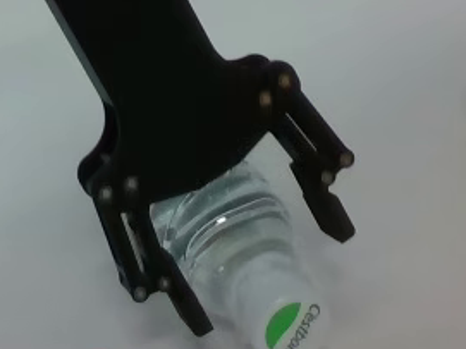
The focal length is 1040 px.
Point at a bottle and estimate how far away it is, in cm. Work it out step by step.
Position in the image: (226, 231)
Endpoints: (198, 298), (294, 253)
Size in pixels = √((294 - 198)² + (298 - 253)²) = 106 px
Physical size ≈ 4.5 cm
Distance from the camera = focal length × physical size / size in pixels = 1040 × 4.5 / 106 = 44.2 cm
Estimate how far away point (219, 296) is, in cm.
41.9
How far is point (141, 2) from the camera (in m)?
0.370
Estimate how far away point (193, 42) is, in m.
0.378
